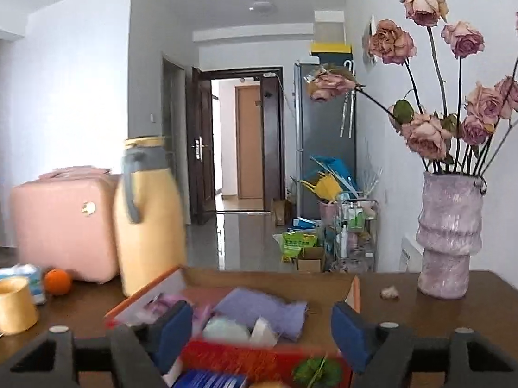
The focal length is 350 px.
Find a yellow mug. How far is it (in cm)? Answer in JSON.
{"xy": [8, 298], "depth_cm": 46.7}
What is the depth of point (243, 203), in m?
5.285
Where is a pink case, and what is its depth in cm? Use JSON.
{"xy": [62, 213], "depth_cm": 66.7}
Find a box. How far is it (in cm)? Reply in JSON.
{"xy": [275, 363], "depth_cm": 37.4}
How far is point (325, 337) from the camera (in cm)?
50.6
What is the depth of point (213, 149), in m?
4.982
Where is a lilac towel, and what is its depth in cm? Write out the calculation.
Location: (244, 305)
Opposite edges: (221, 300), (303, 322)
Size in the image = sqrt((303 - 221)^2 + (322 - 300)^2) = 85 px
Actual size: about 13.6 cm
Distance from the camera = focal length * actual size / size in the image = 350 * 13.6 / 85 = 56.0 cm
